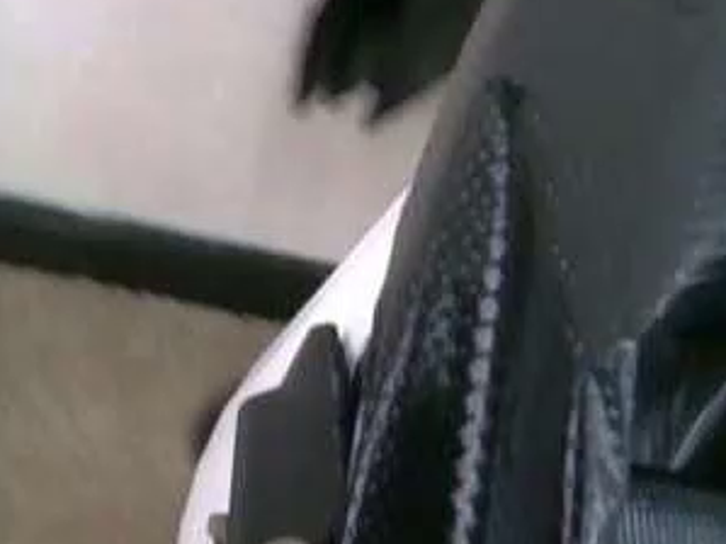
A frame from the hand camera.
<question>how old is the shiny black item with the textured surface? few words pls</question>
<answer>Can't tell from the photo.</answer>
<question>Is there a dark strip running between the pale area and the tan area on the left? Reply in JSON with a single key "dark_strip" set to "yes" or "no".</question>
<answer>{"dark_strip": "yes"}</answer>
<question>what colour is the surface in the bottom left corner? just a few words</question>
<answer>Tan / beige</answer>
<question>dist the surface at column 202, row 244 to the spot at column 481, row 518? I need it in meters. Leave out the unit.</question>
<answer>0.420</answer>
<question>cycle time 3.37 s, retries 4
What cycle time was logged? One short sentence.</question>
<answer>The logged cycle time was 3.37 s.</answer>
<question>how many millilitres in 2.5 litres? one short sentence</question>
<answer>2.5 litres is 2500 millilitres.</answer>
